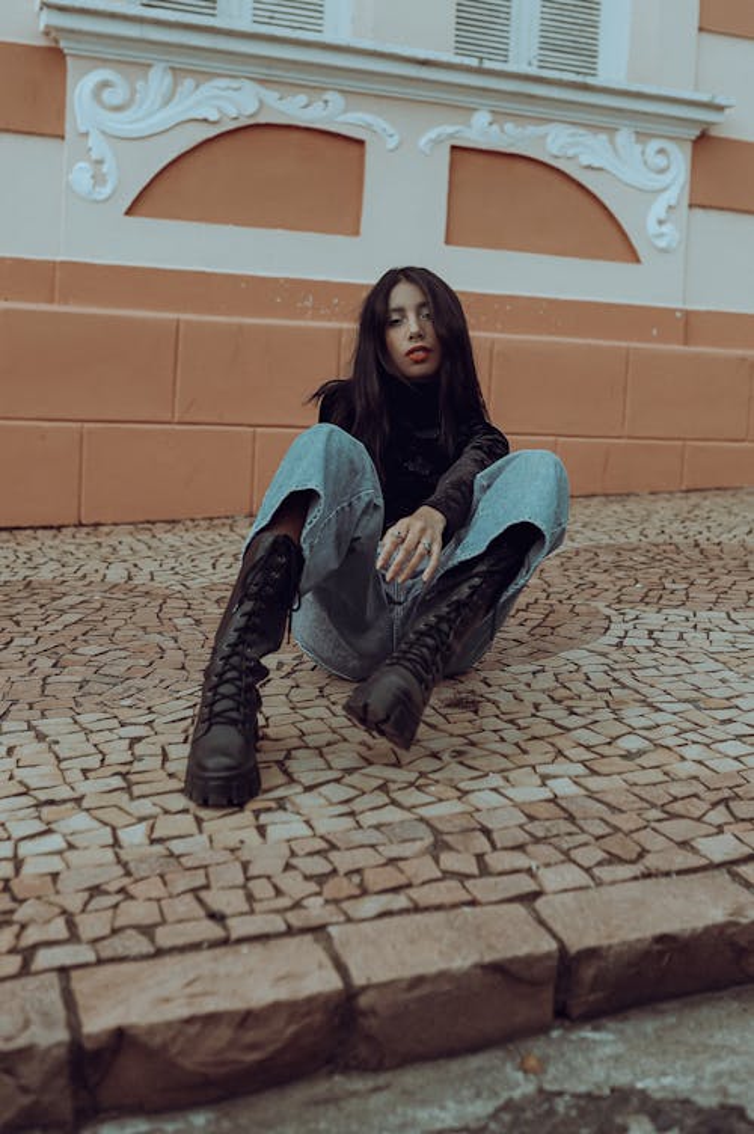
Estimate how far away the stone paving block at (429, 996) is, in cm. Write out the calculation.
Opposite edges: (346, 981), (559, 955)
True size ≈ 33.5 cm
Size in the image = √((559 − 346)² + (981 − 955)²) = 215 px
Focal length ≈ 1240 px
Distance from the camera = focal length × true size / size in the image = 1240 × 33.5 / 215 = 193.2 cm
